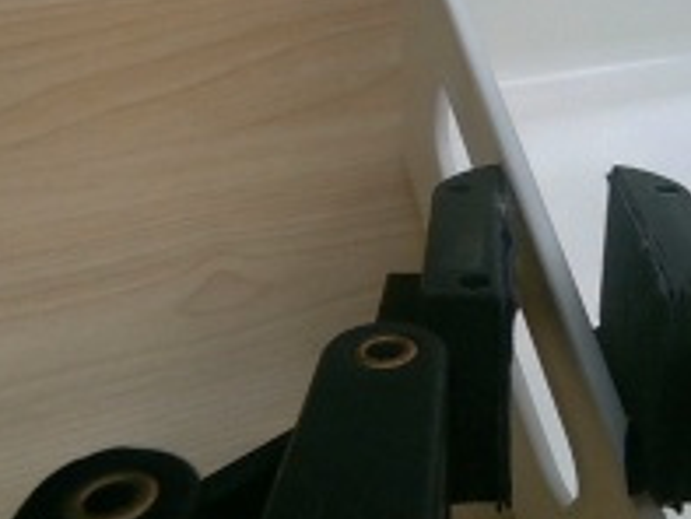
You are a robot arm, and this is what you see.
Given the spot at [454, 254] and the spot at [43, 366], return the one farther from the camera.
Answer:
The spot at [43, 366].
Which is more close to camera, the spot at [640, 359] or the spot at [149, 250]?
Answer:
The spot at [640, 359].
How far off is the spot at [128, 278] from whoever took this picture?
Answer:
19.4cm.
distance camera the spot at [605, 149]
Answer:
20.7cm.
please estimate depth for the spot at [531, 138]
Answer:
20.9cm.
